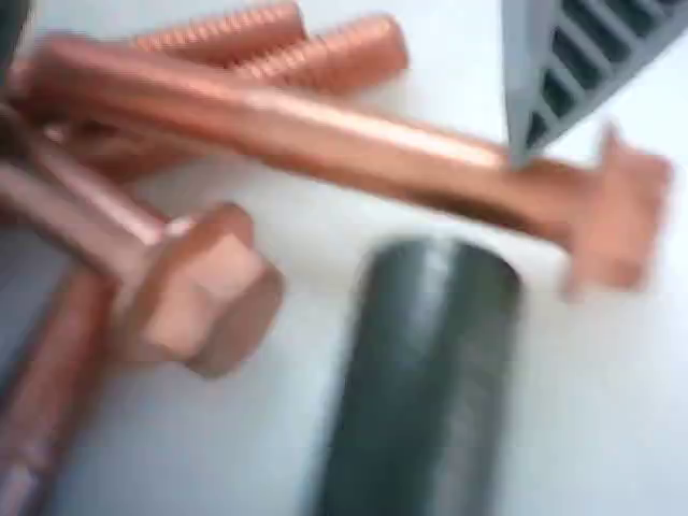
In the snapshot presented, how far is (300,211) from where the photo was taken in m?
0.140

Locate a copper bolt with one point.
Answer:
[321, 133]

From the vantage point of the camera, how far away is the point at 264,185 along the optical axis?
13.8 centimetres

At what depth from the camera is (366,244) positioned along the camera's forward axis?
0.143 metres

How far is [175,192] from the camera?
13.9cm

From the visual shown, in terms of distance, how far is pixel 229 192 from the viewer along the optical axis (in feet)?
0.457

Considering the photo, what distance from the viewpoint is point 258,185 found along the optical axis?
13.9cm

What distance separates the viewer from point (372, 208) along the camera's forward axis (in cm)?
13.9

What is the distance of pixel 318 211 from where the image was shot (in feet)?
0.460
